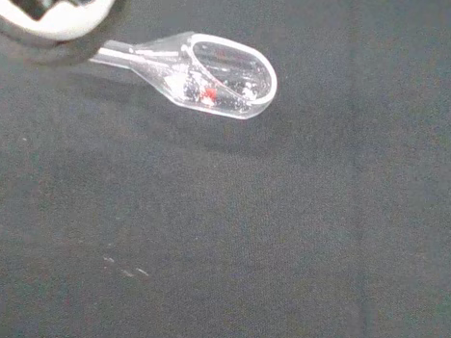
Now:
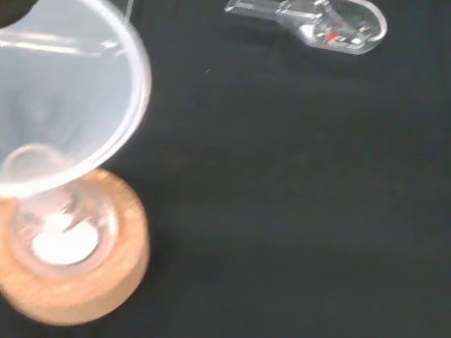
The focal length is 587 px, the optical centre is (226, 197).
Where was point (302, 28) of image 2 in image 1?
[166, 80]
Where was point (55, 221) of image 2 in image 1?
out of view
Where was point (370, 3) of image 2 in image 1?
[257, 51]
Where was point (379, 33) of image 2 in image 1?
[268, 91]
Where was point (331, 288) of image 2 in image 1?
out of view
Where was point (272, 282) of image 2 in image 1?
out of view
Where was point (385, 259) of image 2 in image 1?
out of view
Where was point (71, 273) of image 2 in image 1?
out of view
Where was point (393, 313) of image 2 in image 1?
out of view
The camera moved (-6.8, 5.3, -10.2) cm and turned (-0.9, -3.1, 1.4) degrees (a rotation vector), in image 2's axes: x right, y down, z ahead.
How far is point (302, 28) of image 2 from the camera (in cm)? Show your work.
In image 1: (166, 80)
Lens distortion: small
With the camera's turn undone = (166, 80) rotated by (0.9, 3.1, -1.4) degrees = (195, 72)
Disparity in x = 195 − 302 = -107 px
Pixels from centre = 195 − 226 = -31 px
Depth = (focal length × move right − pixels from centre × move ahead) ÷ disparity = (587 × (-6.8) − (-31) × (-10.2)) ÷ (-107) = (-3991.6 − 316.2) ÷ (-107) = -4307.8 ÷ (-107) = 40.3 cm
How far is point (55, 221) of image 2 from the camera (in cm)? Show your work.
In image 1: out of view, so can't triangulate
Depth by eye ≈ 27.1 cm
